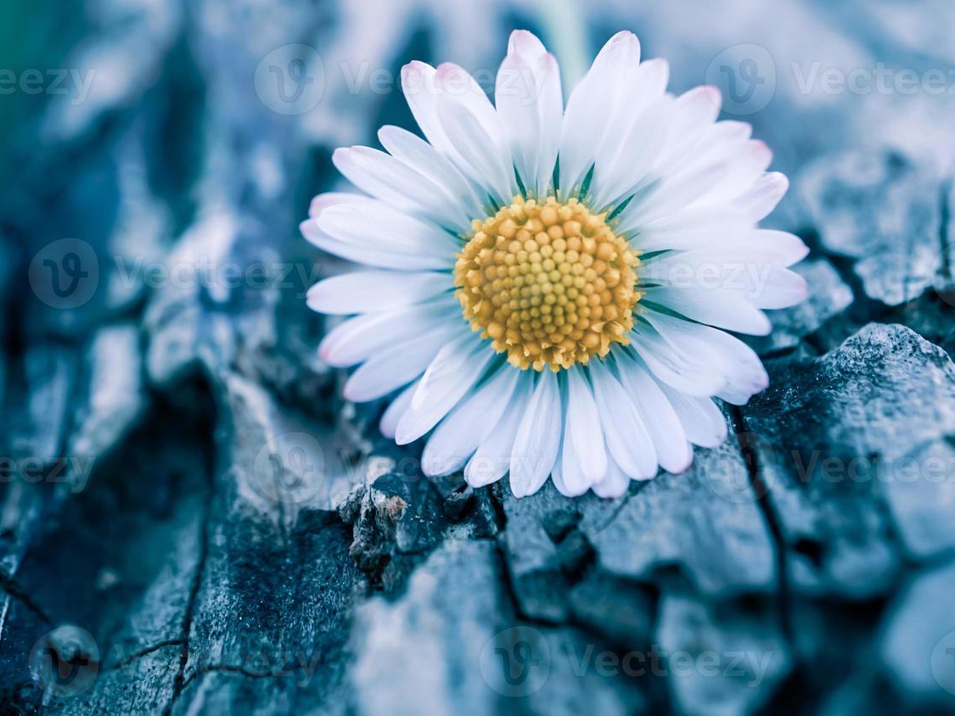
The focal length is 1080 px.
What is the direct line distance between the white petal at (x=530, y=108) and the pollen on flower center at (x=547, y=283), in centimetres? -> Approximately 0.8 centimetres.
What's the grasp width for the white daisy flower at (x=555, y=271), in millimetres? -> The white daisy flower at (x=555, y=271): about 22 millimetres.
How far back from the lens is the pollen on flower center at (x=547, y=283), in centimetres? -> Close to 4.7 centimetres.
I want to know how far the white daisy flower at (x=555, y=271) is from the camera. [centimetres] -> I'd say 4.8 centimetres.
